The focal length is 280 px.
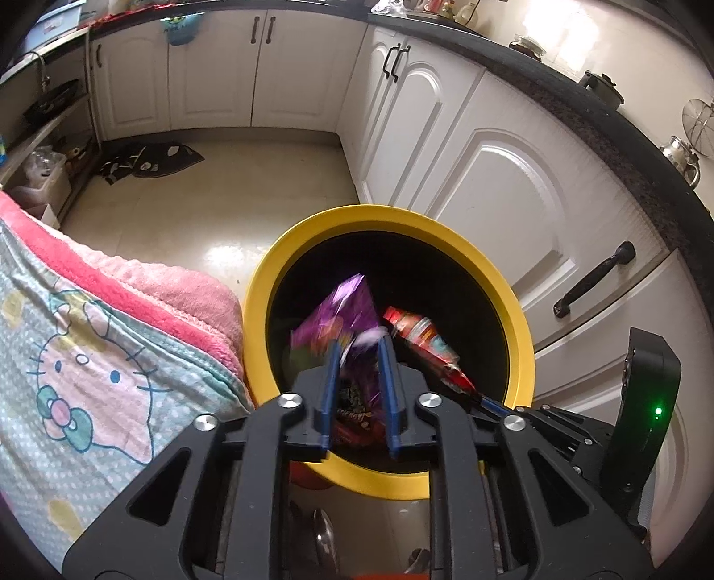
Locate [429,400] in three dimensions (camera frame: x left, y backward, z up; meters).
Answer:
(-0.022, -0.076, -0.036)

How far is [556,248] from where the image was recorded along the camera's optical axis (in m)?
0.26

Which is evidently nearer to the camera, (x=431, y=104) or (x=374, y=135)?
(x=431, y=104)

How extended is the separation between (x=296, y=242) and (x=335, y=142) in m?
1.24

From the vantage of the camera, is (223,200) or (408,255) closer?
(408,255)

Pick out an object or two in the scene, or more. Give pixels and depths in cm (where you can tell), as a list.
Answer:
- yellow-rimmed bin [513, 321]: 25.4 cm
- Hello Kitty blanket [89, 357]
- dark mat [147, 163]: 90.0 cm
- purple wrapper [343, 312]: 13.4 cm

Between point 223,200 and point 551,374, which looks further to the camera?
point 223,200

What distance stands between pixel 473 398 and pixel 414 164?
538 millimetres

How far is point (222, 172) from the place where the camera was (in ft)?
3.31

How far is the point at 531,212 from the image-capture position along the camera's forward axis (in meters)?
0.30

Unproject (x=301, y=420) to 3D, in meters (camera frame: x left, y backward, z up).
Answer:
(0.016, -0.073, -0.040)

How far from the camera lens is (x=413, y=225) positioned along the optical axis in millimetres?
288

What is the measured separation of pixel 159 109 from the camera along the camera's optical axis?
2.725ft

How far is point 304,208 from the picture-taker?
100.3cm

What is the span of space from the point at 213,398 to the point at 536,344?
1.151 feet

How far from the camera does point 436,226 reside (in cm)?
29.3

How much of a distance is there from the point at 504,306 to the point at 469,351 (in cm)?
7.2

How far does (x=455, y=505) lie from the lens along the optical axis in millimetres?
40
